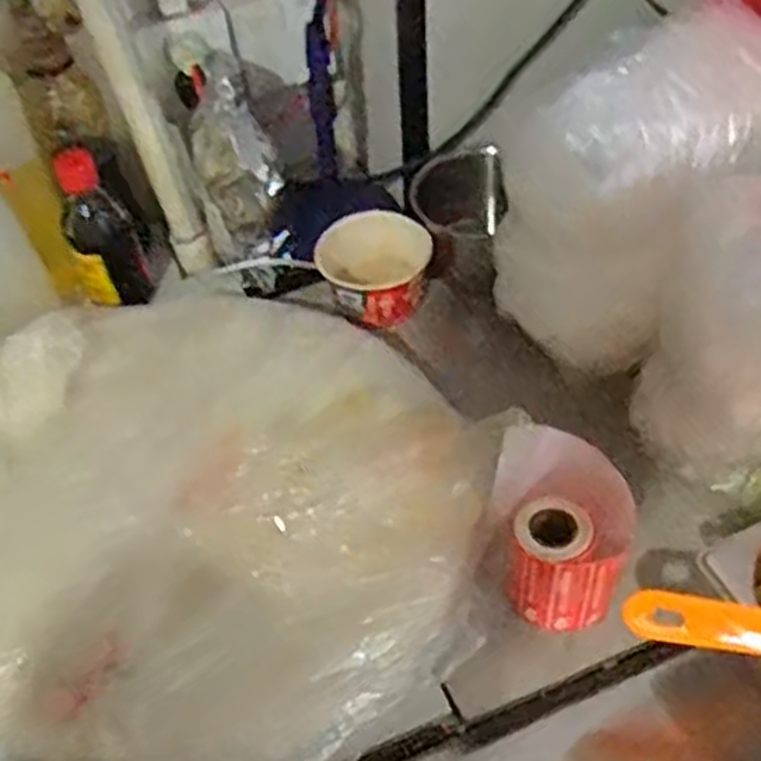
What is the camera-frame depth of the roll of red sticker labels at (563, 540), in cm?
64.1
